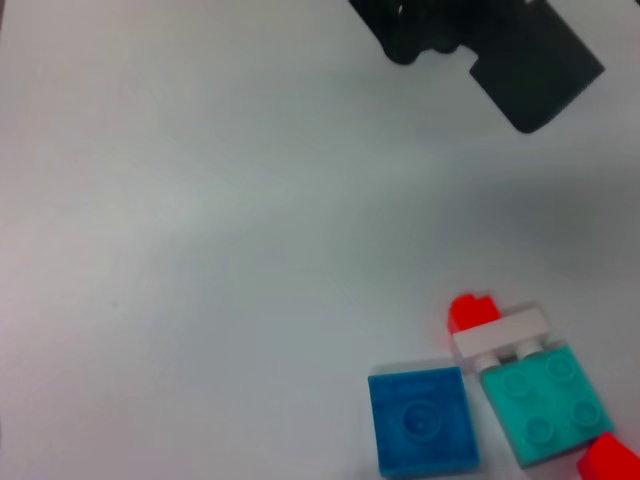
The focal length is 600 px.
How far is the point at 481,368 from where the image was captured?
0.206 m

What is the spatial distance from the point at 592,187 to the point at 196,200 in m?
0.170

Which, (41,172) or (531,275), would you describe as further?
(41,172)

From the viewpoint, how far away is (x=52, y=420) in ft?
0.742

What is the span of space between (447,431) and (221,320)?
0.097 meters

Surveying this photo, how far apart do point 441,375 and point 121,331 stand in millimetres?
127

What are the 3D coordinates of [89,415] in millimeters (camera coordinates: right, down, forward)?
(-87, 64, 226)

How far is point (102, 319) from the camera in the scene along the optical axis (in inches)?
9.74

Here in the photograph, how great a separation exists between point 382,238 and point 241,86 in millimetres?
118

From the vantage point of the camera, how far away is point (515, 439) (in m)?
0.194

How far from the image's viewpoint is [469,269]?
23.9 cm

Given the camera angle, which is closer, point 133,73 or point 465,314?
point 465,314

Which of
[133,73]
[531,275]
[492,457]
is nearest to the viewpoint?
[492,457]

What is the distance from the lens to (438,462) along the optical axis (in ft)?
0.627

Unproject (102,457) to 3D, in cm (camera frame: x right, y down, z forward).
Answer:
(-7.9, 7.6, 21.6)

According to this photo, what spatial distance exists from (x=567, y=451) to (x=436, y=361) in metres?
0.051

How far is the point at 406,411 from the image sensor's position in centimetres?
20.1

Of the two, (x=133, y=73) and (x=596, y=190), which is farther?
(x=133, y=73)

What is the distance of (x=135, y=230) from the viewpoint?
0.270 meters

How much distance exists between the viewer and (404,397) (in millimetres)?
203

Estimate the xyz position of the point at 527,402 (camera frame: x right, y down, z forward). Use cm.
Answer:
(6.6, 5.2, 19.9)

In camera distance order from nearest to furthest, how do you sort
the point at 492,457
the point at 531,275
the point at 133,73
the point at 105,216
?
the point at 492,457
the point at 531,275
the point at 105,216
the point at 133,73

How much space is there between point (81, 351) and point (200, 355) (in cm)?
4.9
